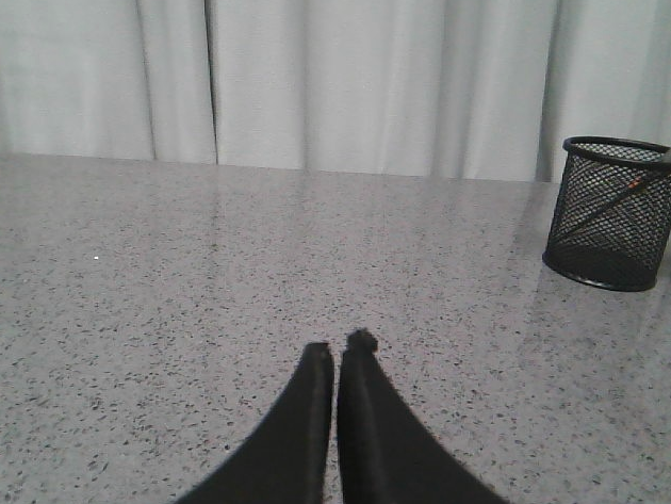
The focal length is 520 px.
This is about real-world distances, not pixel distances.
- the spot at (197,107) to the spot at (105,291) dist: 32cm
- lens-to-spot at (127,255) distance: 38cm
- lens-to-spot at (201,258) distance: 39cm
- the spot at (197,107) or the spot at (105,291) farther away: the spot at (197,107)
